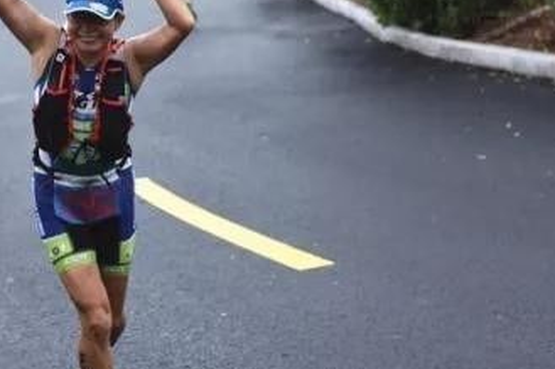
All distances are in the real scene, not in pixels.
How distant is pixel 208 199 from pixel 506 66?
5.15 meters

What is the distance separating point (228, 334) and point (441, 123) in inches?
195

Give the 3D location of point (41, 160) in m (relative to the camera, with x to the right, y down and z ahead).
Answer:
(-0.82, -0.08, 5.00)

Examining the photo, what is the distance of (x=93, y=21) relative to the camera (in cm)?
479

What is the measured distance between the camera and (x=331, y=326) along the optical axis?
623cm

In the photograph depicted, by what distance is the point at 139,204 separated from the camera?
29.0 feet

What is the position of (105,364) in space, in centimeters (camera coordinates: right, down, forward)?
(-60, 63, 508)

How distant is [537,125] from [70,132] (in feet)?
20.3

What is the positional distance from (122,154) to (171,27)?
473mm

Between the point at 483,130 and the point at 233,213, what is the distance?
2.71m

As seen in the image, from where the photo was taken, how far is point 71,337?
20.9 feet

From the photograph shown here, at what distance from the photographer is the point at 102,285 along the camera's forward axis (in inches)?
198

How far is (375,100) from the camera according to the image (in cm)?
1218

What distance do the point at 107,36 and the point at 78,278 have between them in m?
0.84

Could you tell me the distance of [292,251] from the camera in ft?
24.6

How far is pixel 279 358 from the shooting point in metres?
5.89

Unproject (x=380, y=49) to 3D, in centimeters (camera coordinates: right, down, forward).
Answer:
(109, -144, 1554)

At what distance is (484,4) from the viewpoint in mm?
14984
